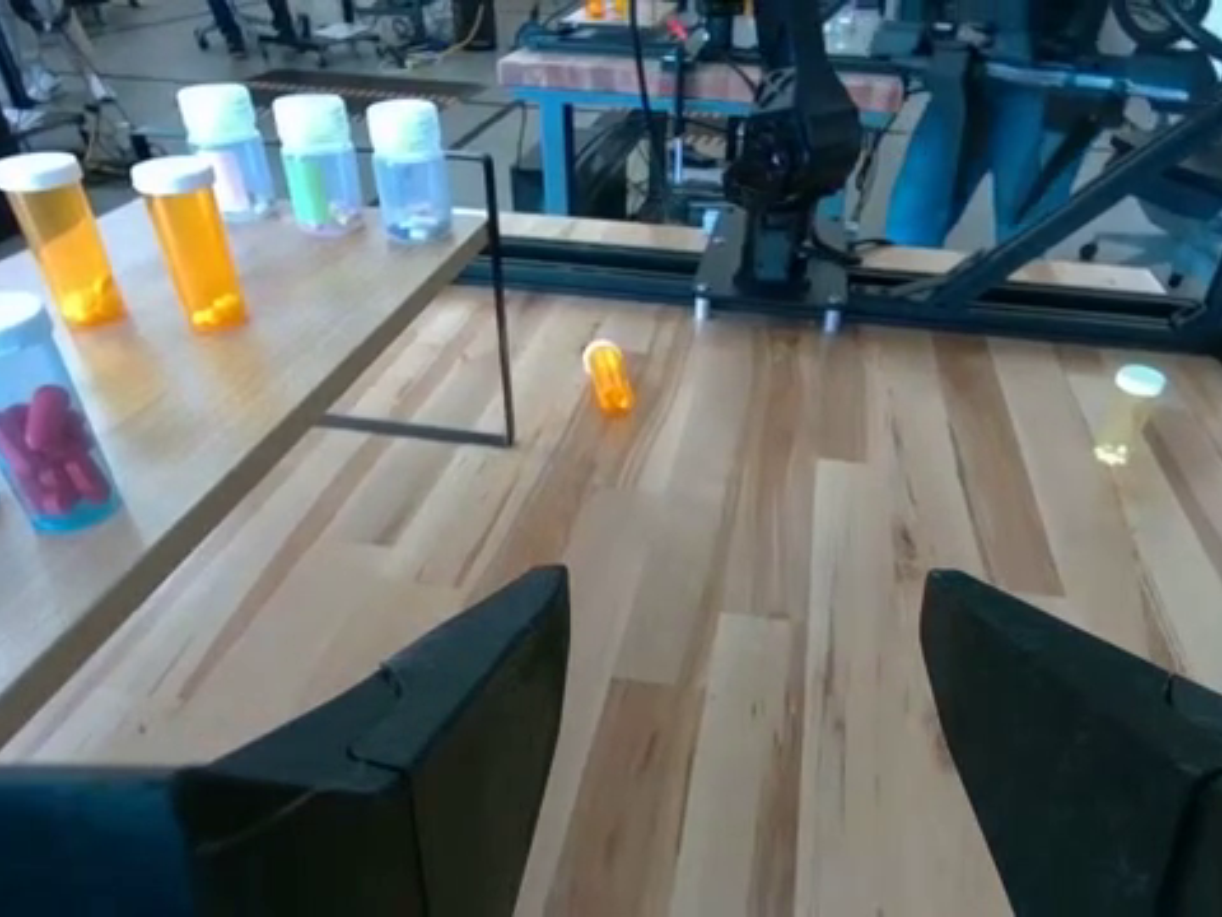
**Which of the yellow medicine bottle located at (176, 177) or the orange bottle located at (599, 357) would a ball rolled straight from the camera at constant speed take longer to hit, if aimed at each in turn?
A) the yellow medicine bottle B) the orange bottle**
B

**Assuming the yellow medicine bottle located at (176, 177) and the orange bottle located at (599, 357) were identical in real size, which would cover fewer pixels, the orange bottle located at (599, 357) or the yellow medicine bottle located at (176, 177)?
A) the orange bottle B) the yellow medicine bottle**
A

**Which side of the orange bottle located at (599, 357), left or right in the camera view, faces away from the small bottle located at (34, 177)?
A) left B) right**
B

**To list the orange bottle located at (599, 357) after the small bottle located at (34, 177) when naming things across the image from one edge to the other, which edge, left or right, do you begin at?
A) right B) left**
B

